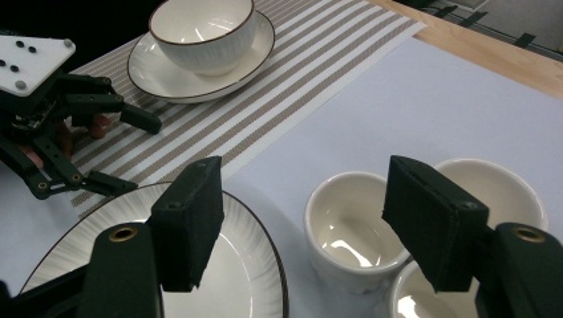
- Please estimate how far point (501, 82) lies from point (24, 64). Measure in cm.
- 42.1 cm
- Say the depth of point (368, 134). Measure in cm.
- 28.0 cm
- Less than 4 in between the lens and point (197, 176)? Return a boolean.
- true
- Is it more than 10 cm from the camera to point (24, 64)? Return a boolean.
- true
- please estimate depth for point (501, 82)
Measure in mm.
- 299 mm
